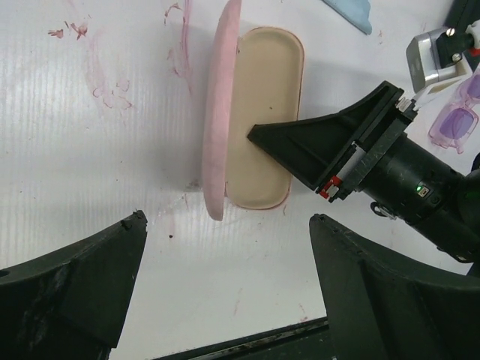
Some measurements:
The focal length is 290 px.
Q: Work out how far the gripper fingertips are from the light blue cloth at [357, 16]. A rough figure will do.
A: 12 inches in a straight line.
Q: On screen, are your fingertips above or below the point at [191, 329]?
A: The fingertips appear above the point at [191, 329] in the image.
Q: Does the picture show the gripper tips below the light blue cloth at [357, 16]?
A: Yes.
